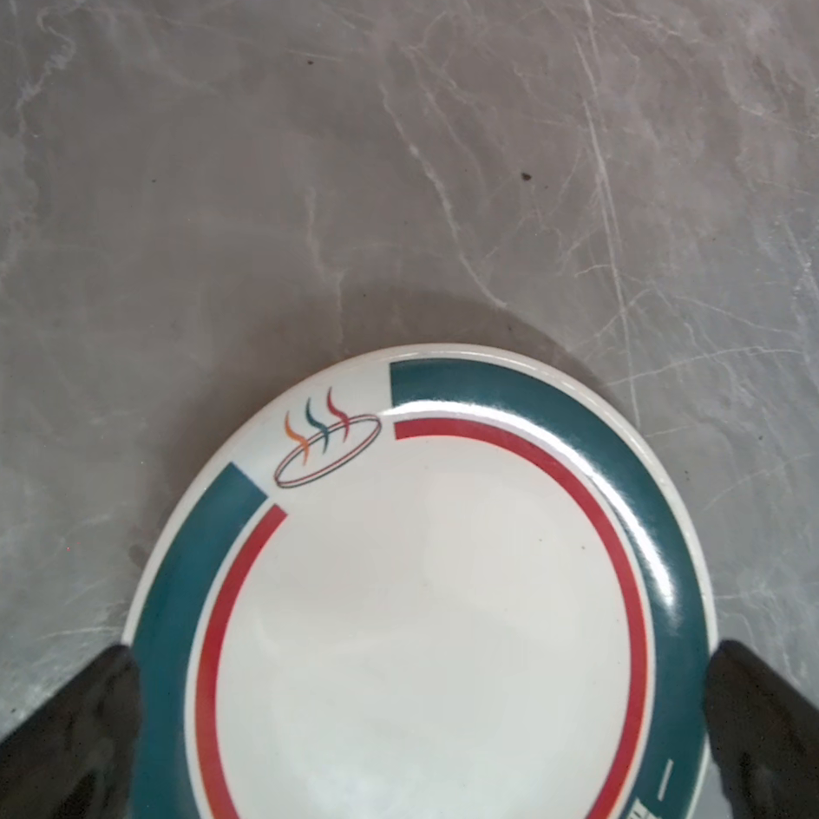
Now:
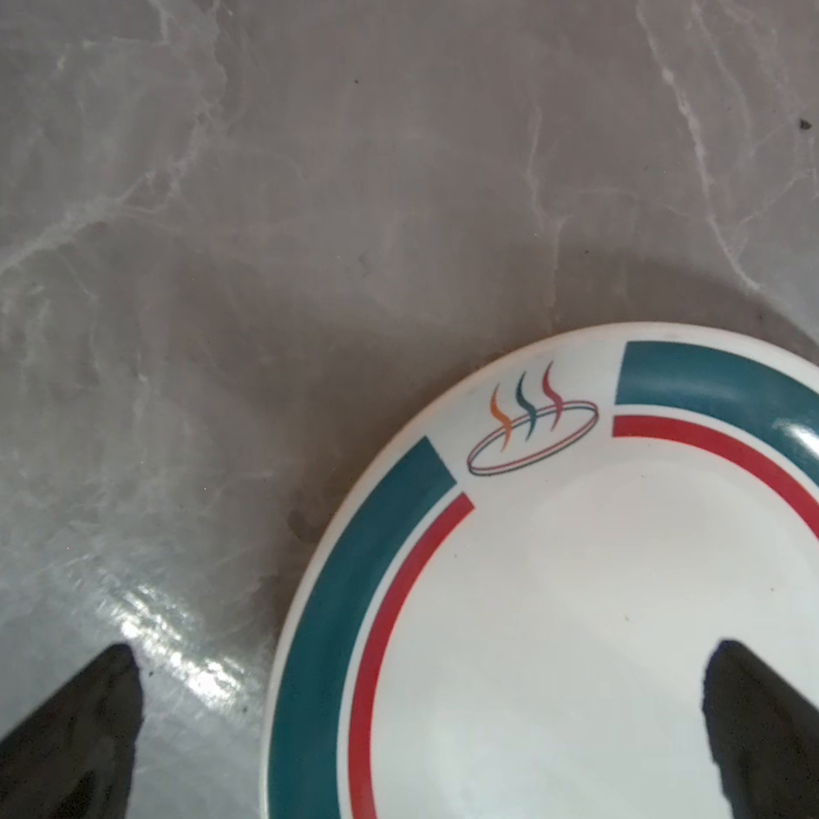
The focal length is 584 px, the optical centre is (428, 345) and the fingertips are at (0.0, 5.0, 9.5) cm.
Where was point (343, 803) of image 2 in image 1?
[196, 788]
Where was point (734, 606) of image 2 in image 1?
[511, 557]
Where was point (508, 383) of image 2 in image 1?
[297, 408]
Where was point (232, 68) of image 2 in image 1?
[42, 181]
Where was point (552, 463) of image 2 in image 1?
[348, 468]
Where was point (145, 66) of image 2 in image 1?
out of view
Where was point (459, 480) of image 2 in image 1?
[269, 494]
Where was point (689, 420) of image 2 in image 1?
[457, 417]
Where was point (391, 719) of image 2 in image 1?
[234, 705]
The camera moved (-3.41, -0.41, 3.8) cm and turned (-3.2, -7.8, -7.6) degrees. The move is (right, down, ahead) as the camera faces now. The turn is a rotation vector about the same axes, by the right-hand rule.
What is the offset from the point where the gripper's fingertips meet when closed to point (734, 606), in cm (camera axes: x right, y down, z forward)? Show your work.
Same point in image 1: (511, 557)
Lens distortion: small
With the camera's turn undone = (511, 557) rotated by (3.2, 7.8, 7.6) degrees = (564, 540)
Shift in x = 564 − 734 = -170 px
Pixels from centre = 564 − 428 = 136 px
Depth = (focal length × move right − pixels from centre × move ahead) / shift = (584 × (-3.41) − 136 × 3.8) / (-170) = (-1991.44 − 516.8) / (-170) = -2508.24 / (-170) = 14.8 cm
Right of the camera ≈ 7.8 cm
Down from the camera ≈ 6.2 cm
From the fingertips = (right, down, depth) − fingertips = (7.8, 6.2, 14.8) − (0.0, 5.0, 9.5) = (7.8, 1.2, 5.3) cm
Between the fingers? no
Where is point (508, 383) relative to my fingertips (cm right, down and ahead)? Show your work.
Same point in image 1: (297, 408)
Lens distortion: small
With the camera's turn undone = (297, 408) rotated by (3.2, 7.8, 7.6) degrees = (374, 362)
Shift in x = 374 − 508 = -134 px
Pixels from centre = 374 − 428 = -54 px
Depth = (focal length × move right − pixels from centre × move ahead) / shift = (584 × (-3.41) − (-54) × 3.8) / (-134) = (-1991.44 − (-205.2)) / (-134) = -1786.24 / (-134) = 13.3 cm
Right of the camera = (x − centre x) × depth / focal length = (508 − 428) × 13.3 / 584 = 1.8 cm
Down from the camera = (y − centre y) × depth / focal length = (383 − 345) × 13.3 / 584 = 0.9 cm
From the fingertips = (right, down, depth) − fingertips = (1.8, 0.9, 13.3) − (0.0, 5.0, 9.5) = (1.8, -4.1, 3.8) cm
Between the fingers? no
